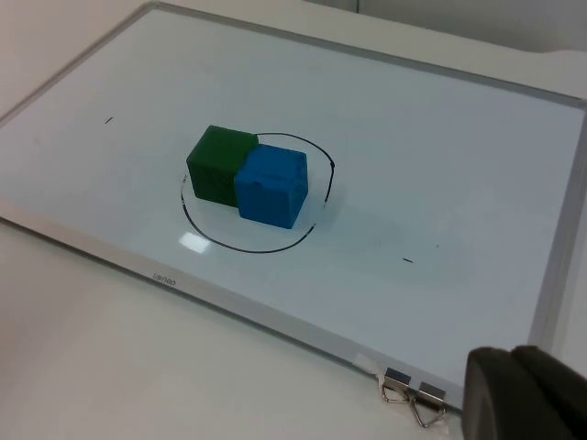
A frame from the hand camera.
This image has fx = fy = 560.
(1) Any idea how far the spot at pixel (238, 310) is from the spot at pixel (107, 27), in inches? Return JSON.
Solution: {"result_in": 19}
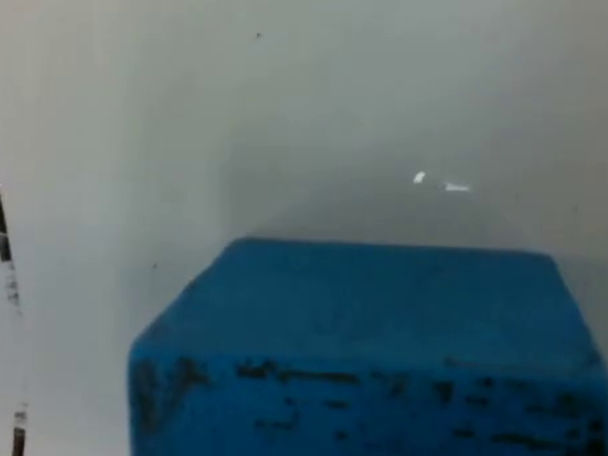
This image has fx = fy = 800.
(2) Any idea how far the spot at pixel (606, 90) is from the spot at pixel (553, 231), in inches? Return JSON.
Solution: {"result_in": 1}
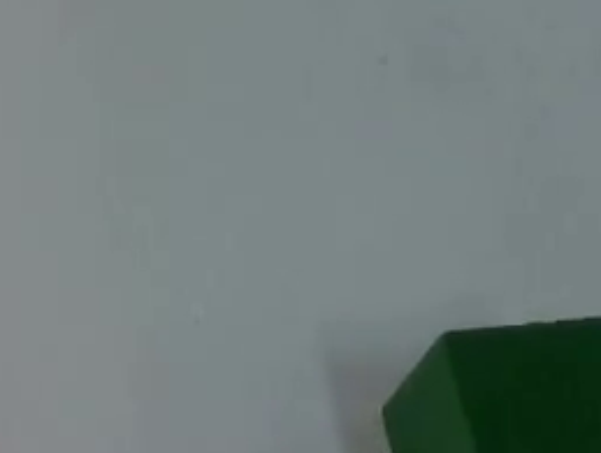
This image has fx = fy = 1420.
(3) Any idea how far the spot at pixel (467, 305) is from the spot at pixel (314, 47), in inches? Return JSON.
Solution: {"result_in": 4}
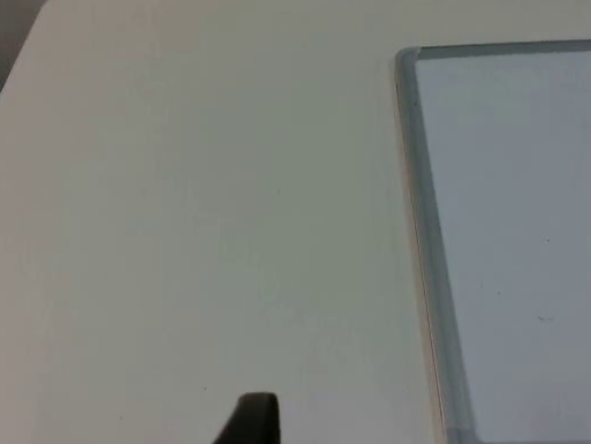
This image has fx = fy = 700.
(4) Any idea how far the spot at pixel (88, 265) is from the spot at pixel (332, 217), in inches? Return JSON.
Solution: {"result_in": 7}
